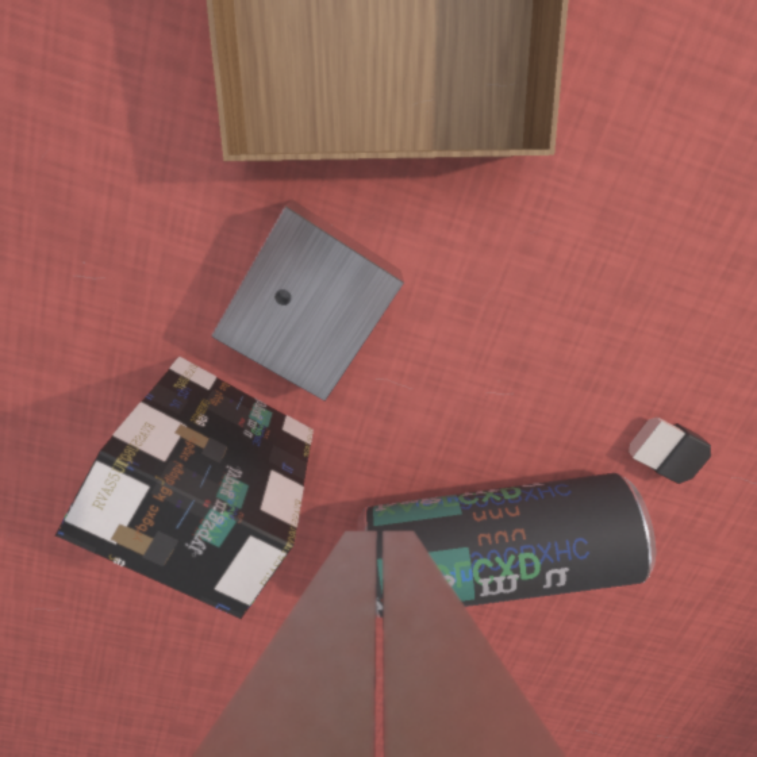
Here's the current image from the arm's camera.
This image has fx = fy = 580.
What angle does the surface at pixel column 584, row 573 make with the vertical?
86 deg
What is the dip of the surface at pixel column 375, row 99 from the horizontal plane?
0 deg
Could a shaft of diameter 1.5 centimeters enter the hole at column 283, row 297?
no
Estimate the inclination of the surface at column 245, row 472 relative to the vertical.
0 deg
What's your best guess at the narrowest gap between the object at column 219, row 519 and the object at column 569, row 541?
3.9 centimeters
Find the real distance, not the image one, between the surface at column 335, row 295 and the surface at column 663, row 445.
17.8 centimeters
